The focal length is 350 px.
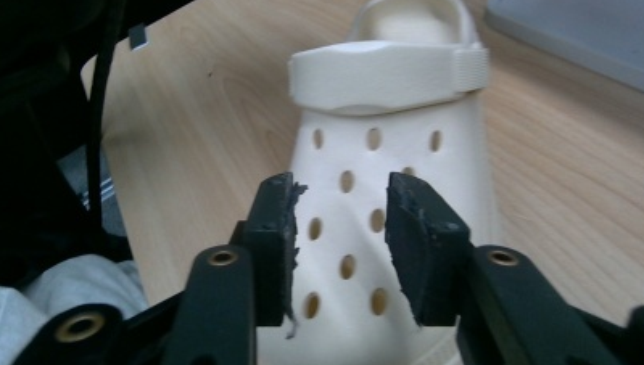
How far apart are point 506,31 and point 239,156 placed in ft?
0.753

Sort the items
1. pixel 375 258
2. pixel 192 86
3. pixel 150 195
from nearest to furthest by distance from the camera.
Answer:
pixel 375 258 → pixel 150 195 → pixel 192 86

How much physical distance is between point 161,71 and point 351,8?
20.0cm

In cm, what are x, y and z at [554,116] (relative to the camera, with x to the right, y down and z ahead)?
(14.8, -4.2, 22.5)

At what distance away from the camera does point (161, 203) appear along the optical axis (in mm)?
255

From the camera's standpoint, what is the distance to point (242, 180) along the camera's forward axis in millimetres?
250

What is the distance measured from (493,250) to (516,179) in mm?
158

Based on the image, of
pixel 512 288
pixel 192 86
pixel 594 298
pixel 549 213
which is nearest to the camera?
pixel 512 288

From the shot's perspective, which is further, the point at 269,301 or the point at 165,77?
the point at 165,77

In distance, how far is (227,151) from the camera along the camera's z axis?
26.9 centimetres

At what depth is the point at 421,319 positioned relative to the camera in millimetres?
77

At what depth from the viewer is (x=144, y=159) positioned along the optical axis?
0.933ft

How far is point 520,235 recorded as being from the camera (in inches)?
7.45

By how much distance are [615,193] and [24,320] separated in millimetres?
318

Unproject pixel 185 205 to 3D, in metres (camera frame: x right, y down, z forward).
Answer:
(-0.098, 0.016, 0.249)

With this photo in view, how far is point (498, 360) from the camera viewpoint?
0.203 ft

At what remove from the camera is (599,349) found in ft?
0.161

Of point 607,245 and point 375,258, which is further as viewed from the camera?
point 607,245

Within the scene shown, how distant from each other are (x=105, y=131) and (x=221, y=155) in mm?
135

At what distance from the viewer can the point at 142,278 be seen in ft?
0.734

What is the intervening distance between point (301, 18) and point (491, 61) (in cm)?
18.5

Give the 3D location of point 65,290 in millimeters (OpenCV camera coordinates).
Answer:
(-170, 72, 225)

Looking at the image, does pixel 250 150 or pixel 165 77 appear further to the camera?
pixel 165 77
